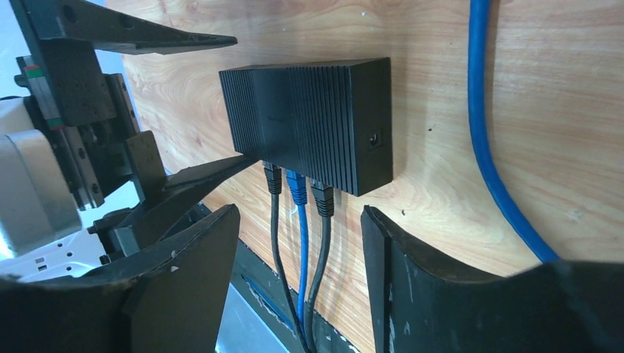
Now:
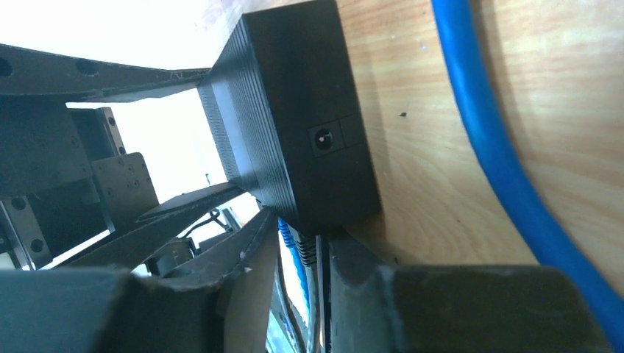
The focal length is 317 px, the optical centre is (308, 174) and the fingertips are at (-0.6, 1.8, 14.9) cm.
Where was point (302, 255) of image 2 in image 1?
[323, 210]
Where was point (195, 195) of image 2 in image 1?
[205, 169]
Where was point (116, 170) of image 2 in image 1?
[140, 146]
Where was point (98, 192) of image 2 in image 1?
[131, 165]
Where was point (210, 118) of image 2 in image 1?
[233, 97]
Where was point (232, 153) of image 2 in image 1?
[259, 132]
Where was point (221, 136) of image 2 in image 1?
[245, 115]
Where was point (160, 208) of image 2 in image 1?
[179, 180]
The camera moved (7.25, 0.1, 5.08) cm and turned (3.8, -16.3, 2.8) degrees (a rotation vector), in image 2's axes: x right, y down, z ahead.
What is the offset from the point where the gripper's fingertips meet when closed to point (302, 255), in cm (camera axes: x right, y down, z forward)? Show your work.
Same point in image 1: (323, 210)
Lens distortion: small
Without the rotation = (323, 210) rotated by (-3.8, 16.3, -2.8) degrees = (420, 231)
Parallax in x = 420 − 302 = 118 px
Pixels from centre = 420 − 308 = 112 px
Depth = (focal length × move right − pixels from centre × move ahead) ÷ parallax = (317 × 7.25 − 112 × 5.08) ÷ 118 = (2298.25 − 568.96) ÷ 118 = 1729.29 ÷ 118 = 14.7 cm
Right of the camera = (x − centre x) × depth ÷ focal length = (302 − 308) × 14.7 ÷ 317 = -0.3 cm
Down from the camera = (y − centre y) × depth ÷ focal length = (255 − 174) × 14.7 ÷ 317 = 3.8 cm
From the fingertips = (right, down, depth) − fingertips = (-0.3, 3.8, 14.7) − (-0.6, 1.8, 14.9) = (0.3, 2.0, -0.2) cm
Is that point where the fingertips would close? maybe
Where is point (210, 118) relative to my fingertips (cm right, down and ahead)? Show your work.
Same point in image 1: (233, 97)
Lens distortion: small
Without the rotation = (233, 97) rotated by (-3.8, 16.3, -2.8) degrees = (322, 122)
Parallax in x = 322 − 210 = 112 px
Pixels from centre = 322 − 308 = 14 px
Depth = (focal length × move right − pixels from centre × move ahead) ÷ parallax = (317 × 7.25 − 14 × 5.08) ÷ 112 = (2298.25 − 71.12) ÷ 112 = 2227.13 ÷ 112 = 19.9 cm
Right of the camera = (x − centre x) × depth ÷ focal length = (210 − 308) × 19.9 ÷ 317 = -6.2 cm
Down from the camera = (y − centre y) × depth ÷ focal length = (118 − 174) × 19.9 ÷ 317 = -3.5 cm
From the fingertips = (right, down, depth) − fingertips = (-6.2, -3.5, 19.9) − (-0.6, 1.8, 14.9) = (-5.6, -5.3, 5.0) cm
Is that point where the fingertips would close? no
